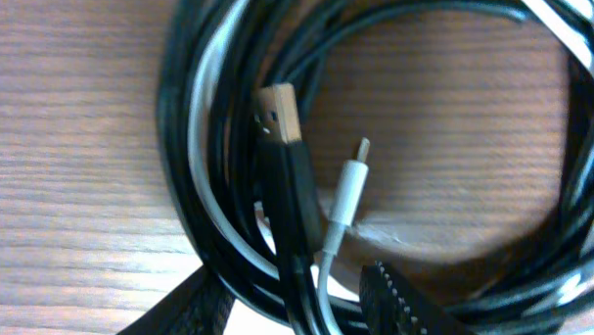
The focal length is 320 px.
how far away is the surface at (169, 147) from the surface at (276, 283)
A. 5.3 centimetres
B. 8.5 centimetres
A
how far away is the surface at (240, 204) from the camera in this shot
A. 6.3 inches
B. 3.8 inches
B
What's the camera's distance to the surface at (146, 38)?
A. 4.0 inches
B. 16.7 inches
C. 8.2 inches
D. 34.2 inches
A
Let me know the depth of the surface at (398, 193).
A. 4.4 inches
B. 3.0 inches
A
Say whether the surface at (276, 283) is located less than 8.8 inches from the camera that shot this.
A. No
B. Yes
B
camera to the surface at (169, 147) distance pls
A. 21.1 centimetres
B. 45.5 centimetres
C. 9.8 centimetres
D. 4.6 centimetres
C
